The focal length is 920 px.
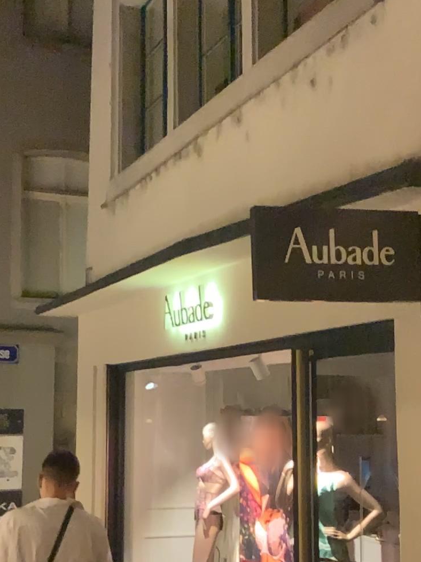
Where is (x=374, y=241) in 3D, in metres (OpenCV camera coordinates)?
(0.65, -0.15, 3.69)

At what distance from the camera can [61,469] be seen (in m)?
3.97

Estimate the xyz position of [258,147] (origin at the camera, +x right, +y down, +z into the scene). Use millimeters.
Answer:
(256, -707, 4901)

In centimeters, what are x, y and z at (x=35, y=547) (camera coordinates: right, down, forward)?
(-74, 112, 381)

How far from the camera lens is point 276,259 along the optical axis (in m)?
3.74

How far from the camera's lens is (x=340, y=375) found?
16.4 feet

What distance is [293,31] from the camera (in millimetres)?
4833

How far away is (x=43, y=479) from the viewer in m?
3.97

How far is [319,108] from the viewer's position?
4609 mm

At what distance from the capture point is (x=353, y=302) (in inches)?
146

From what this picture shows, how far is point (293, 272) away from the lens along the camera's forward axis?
366cm

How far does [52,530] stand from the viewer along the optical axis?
3.83m
